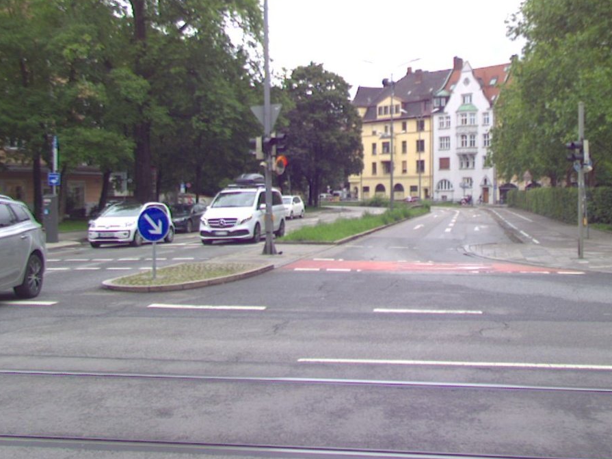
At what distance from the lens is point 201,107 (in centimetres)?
4070

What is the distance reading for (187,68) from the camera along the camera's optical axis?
3961cm

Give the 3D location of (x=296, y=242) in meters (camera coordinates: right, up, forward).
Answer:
(-0.27, -0.39, 21.73)

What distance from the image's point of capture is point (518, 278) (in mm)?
12187

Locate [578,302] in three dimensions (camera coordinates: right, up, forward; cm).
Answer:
(375, -98, 914)

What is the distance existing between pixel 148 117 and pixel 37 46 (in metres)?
7.84

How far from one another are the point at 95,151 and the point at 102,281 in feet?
77.9

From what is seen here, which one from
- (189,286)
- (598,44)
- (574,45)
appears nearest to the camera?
(189,286)

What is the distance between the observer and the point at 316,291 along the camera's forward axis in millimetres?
10768

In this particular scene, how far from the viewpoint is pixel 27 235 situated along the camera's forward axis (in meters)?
10.6

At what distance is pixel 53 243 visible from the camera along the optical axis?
37.6ft

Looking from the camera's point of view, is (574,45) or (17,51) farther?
(17,51)

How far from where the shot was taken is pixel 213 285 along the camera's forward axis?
11.7 m

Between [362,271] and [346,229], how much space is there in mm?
12268

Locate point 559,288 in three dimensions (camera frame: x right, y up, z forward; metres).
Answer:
(4.11, -0.93, 10.78)

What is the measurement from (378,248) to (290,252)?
287 centimetres

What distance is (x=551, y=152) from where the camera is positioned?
142ft

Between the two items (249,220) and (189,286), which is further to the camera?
(249,220)

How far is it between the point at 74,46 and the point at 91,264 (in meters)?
20.3

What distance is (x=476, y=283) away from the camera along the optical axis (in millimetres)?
11658

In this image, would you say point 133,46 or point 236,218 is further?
point 133,46

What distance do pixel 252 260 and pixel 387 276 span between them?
423 cm

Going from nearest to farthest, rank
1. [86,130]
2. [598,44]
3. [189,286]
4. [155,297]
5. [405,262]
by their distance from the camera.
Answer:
[155,297] → [189,286] → [405,262] → [598,44] → [86,130]
